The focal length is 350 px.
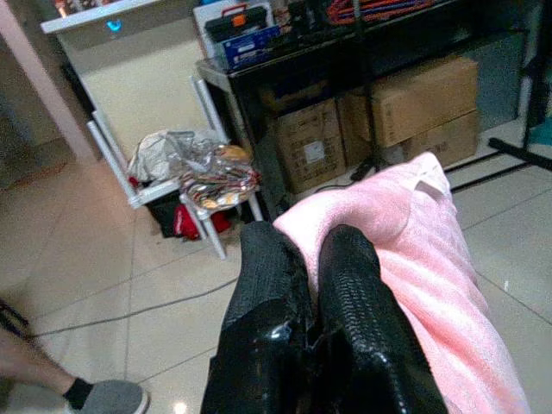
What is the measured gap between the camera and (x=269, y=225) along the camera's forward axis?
88 millimetres

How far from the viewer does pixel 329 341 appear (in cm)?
6.2

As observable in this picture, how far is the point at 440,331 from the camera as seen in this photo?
0.390ft

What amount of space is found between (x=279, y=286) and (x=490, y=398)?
9.4 cm

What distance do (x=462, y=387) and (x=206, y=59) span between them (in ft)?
5.222

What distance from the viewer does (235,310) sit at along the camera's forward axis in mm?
66

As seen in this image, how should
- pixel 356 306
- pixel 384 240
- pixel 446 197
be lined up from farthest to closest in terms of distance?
pixel 446 197, pixel 384 240, pixel 356 306

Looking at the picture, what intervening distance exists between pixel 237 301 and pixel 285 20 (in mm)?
1598

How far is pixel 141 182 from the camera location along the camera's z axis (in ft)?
5.079

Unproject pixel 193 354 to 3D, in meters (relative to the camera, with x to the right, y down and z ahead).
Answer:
(-0.252, 0.456, 1.050)

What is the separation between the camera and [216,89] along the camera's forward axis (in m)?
1.459

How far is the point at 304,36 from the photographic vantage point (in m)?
1.220

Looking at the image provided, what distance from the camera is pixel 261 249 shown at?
0.252 feet

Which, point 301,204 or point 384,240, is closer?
point 301,204

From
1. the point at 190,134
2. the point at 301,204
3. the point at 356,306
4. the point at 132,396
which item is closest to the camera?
the point at 356,306

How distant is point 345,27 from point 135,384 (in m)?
1.281

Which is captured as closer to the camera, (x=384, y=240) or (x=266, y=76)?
(x=384, y=240)

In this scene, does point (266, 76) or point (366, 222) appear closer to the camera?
point (366, 222)

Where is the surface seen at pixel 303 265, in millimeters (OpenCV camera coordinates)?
(6, 13, 75)

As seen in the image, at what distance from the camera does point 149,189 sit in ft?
4.935

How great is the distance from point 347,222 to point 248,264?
4.0cm

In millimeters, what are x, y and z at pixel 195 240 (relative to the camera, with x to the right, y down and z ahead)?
(-359, 162, 1531)

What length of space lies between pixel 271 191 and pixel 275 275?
3.982ft
